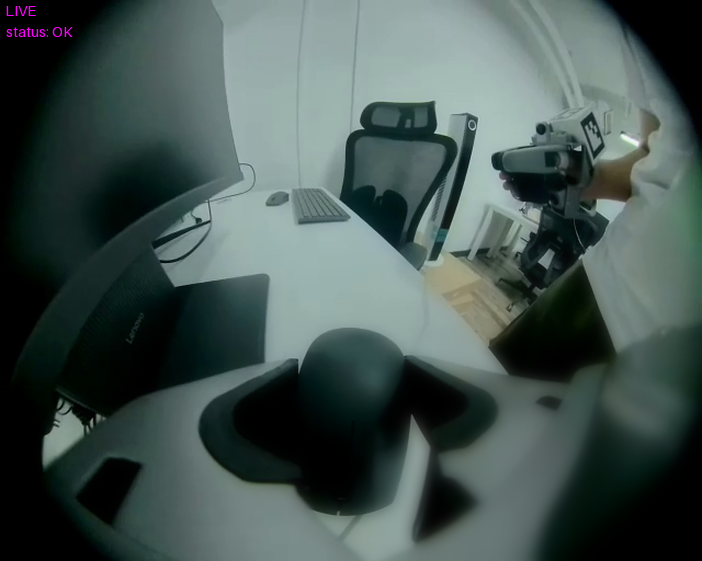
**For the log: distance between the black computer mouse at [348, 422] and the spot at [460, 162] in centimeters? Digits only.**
97.6

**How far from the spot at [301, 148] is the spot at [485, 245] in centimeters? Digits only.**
237.6

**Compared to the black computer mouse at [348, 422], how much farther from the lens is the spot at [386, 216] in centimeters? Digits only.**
64.8

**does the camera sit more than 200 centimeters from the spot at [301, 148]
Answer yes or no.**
No.

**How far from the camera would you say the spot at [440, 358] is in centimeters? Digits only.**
15.5

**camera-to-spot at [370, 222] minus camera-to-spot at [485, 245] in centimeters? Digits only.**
-108.3

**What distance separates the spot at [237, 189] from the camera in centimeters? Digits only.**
74.6

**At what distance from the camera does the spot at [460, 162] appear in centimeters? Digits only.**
61.2

